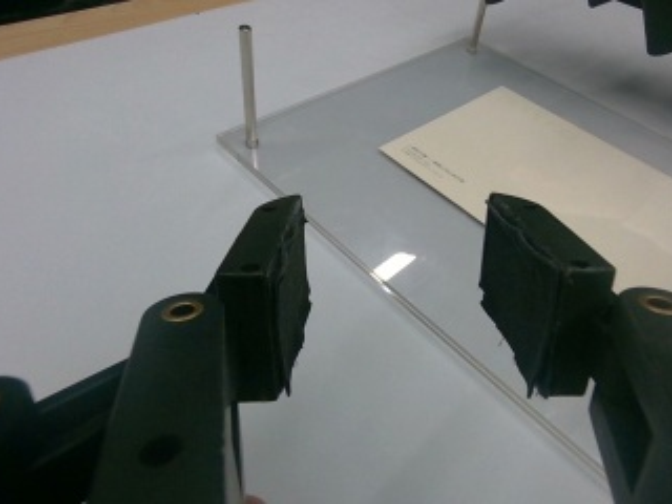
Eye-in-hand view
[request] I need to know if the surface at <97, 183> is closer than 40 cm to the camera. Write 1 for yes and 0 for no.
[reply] 1
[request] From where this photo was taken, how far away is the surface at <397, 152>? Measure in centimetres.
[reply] 27.7 cm
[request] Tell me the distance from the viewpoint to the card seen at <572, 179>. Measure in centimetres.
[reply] 27.0 cm
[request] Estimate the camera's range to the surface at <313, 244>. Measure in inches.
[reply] 8.8 in
